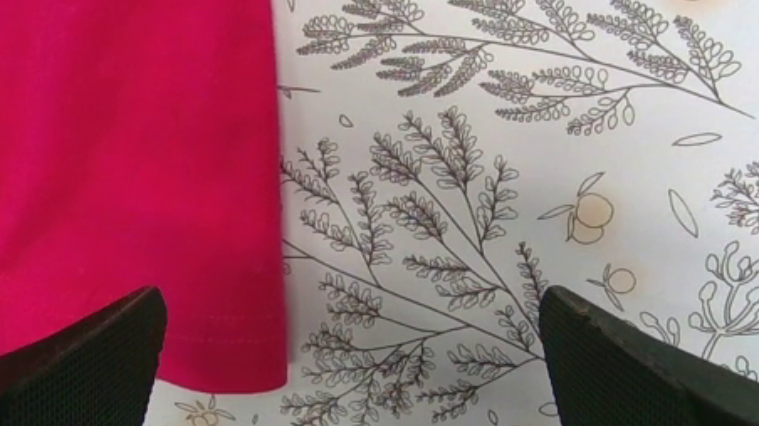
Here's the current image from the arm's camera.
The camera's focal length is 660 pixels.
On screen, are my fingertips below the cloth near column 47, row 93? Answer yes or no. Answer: Yes.
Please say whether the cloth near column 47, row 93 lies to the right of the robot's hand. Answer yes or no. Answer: no
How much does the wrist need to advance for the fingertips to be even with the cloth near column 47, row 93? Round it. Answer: The cloth near column 47, row 93: 6 cm.
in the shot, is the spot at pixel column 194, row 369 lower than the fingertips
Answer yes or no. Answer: Yes.
